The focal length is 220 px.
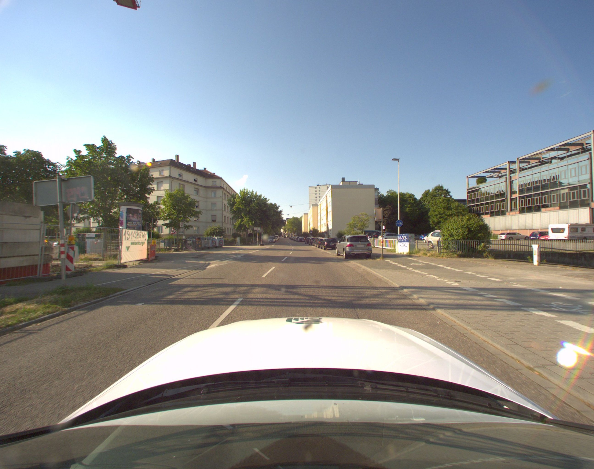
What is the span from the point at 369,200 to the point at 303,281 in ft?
196

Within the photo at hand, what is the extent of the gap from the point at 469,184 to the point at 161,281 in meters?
74.2

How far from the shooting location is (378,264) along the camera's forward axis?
12.8 meters

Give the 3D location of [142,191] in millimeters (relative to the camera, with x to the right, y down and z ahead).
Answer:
(-12945, -3389, 18094)

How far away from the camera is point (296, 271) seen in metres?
9.92

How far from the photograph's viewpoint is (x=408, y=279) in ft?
25.9

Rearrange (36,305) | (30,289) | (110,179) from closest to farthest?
1. (36,305)
2. (30,289)
3. (110,179)

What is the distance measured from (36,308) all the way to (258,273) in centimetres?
600

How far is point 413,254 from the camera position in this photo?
55.0 ft

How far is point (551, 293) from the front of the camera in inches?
224

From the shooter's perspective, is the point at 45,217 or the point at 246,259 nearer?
the point at 45,217

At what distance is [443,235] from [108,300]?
18731 millimetres

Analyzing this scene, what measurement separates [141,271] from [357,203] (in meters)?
58.3

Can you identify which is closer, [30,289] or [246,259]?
[30,289]

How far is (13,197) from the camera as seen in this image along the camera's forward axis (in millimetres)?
20454

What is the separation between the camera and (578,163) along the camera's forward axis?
3609 centimetres

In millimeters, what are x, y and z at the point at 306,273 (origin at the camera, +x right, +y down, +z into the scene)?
(201, 1667, 9283)

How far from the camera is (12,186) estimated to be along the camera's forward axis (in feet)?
65.1

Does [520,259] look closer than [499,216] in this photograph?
Yes

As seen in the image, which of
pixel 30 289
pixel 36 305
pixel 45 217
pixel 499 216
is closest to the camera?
pixel 36 305

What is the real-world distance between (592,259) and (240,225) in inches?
1676

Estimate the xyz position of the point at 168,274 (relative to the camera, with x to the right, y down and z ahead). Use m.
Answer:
(-5.65, 1.74, 9.43)

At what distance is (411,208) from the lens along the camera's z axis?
61777 millimetres
